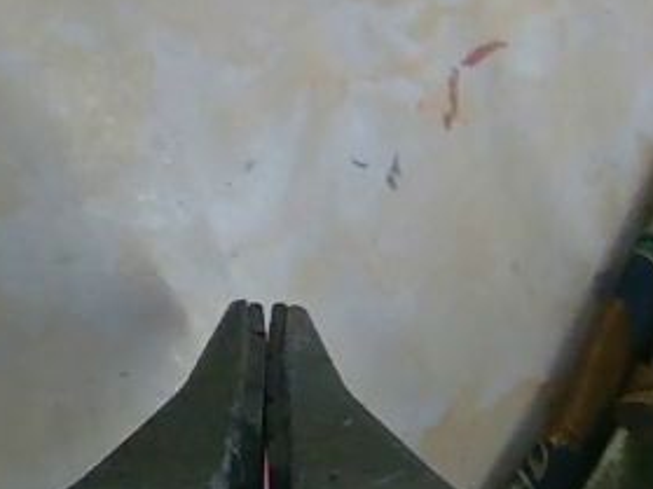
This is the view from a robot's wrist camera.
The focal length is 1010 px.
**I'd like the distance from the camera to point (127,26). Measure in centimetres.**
Approx. 15.7 centimetres

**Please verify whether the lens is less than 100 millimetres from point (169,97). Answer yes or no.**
No

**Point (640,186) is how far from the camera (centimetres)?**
Approx. 22.0 centimetres

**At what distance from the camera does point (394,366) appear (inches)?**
Approx. 7.4 inches

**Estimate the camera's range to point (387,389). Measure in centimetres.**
Approx. 18.7 centimetres

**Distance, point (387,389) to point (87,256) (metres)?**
Approx. 0.063 metres

